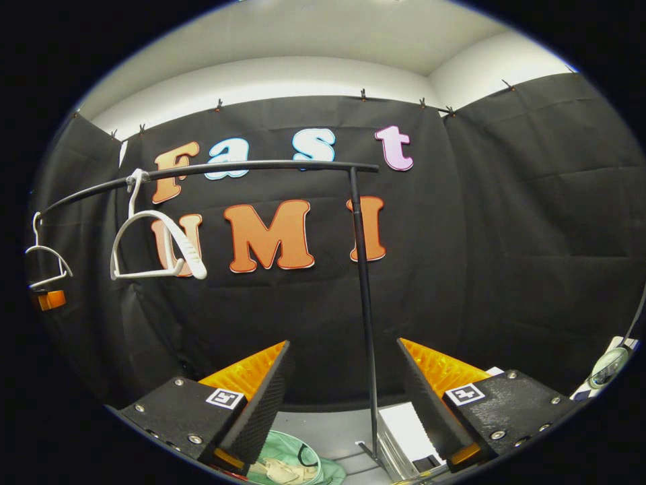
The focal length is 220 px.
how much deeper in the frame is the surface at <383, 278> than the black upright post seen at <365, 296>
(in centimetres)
By about 48.3 cm.
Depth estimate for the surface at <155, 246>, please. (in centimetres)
Somewhere near 80.5 cm.
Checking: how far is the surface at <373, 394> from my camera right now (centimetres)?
I'd estimate 42.7 cm.
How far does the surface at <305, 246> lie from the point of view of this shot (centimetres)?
That's 84.6 cm.
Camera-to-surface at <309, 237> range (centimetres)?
The surface at <309, 237> sits about 85.8 cm away.
